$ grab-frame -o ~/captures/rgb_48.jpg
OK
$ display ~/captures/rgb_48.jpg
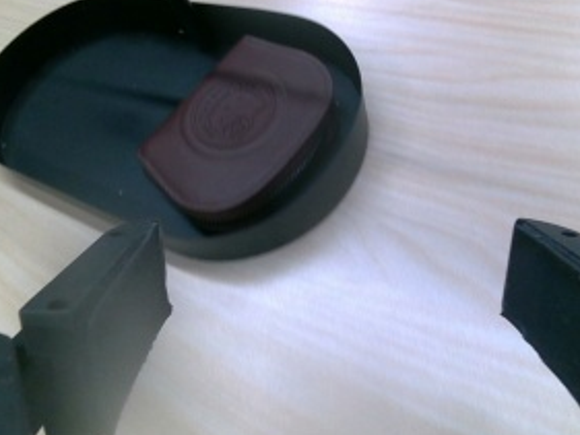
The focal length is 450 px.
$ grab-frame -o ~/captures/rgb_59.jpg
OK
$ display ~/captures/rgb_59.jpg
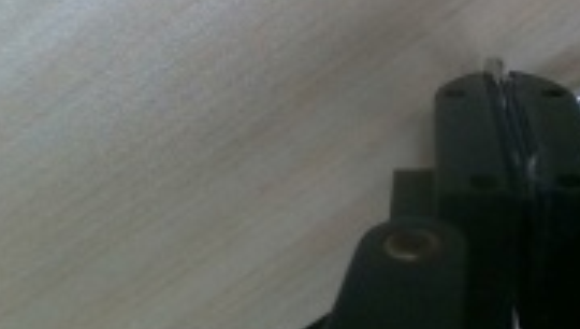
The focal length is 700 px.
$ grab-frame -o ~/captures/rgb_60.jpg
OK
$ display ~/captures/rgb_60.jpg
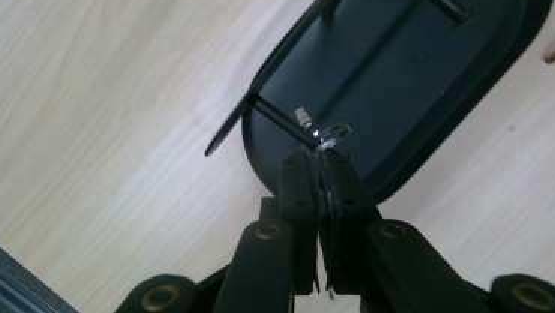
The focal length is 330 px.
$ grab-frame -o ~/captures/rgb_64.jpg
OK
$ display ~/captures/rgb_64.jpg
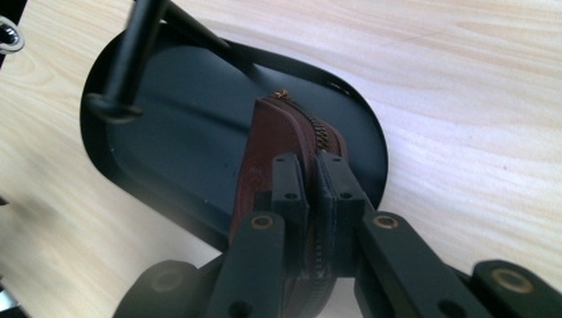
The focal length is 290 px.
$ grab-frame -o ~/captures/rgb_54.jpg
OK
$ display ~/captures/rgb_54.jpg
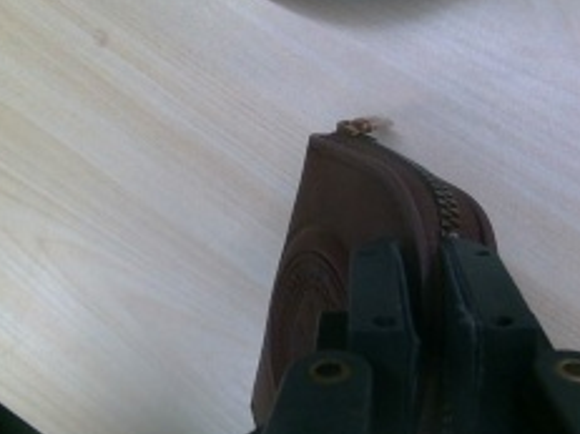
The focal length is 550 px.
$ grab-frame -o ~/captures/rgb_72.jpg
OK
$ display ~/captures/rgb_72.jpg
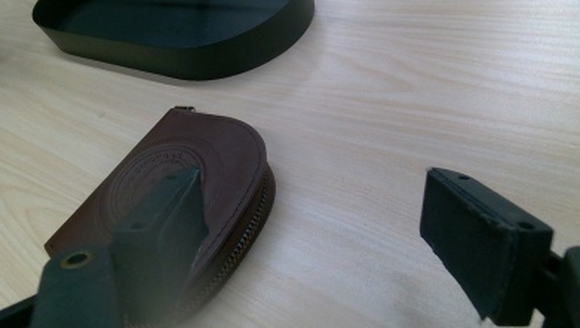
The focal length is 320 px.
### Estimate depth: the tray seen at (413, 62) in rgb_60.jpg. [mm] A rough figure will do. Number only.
282

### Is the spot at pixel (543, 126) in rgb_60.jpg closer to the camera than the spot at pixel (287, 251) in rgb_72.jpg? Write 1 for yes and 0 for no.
0

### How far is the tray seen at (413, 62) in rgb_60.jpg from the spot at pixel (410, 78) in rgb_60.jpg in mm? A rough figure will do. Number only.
14

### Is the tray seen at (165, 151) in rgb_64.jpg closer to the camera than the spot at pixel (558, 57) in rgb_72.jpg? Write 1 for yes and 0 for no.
0

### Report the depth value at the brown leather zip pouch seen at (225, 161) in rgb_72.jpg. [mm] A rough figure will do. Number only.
159

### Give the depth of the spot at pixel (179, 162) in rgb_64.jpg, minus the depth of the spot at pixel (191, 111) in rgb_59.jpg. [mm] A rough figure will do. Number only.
146

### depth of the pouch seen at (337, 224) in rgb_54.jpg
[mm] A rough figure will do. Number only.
140

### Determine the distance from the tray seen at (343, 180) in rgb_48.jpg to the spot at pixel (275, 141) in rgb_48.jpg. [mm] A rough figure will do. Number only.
40

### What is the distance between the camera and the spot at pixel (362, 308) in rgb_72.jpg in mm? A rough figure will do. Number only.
136

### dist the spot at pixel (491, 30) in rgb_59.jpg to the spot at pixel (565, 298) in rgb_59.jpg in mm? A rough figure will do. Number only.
55

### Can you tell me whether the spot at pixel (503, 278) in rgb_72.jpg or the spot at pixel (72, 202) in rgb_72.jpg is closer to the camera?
spot at pixel (503, 278) in rgb_72.jpg

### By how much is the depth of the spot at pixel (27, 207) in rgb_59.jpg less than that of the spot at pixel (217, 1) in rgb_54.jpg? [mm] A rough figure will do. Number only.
76

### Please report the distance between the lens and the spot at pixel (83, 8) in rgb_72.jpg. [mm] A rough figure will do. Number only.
360

